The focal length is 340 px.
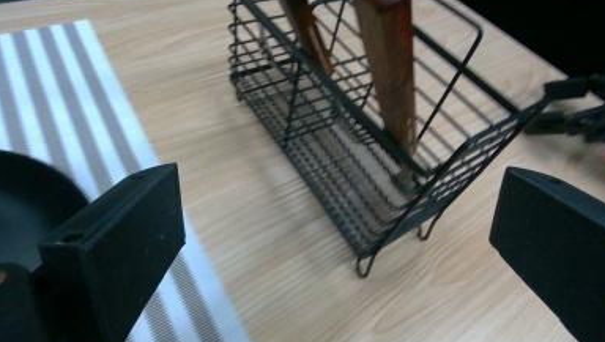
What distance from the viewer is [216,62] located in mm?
362

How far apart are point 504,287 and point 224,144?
25.2 cm

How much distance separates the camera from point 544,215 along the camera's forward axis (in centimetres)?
7.5

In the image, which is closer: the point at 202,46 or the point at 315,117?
the point at 315,117

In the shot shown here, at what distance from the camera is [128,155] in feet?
0.916

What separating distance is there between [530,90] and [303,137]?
0.303m

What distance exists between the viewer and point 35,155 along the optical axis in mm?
267

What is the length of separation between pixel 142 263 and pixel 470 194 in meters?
0.296

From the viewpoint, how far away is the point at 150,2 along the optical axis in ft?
1.338

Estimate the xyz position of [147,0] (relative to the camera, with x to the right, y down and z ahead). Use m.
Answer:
(-0.186, -0.204, 0.408)

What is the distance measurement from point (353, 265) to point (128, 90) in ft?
0.844

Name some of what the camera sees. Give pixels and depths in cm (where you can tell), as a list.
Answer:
- wooden handle (386, 66): 10.3 cm
- rack (366, 137)

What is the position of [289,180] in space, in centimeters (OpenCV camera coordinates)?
(-1.1, 0.8, 28.7)

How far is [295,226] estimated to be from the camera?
26.4 centimetres

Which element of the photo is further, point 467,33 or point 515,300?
point 467,33

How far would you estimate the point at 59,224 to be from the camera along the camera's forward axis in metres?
0.227

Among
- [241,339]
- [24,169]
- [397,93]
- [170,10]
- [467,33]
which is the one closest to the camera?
[397,93]

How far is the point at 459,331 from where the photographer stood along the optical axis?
0.234 m
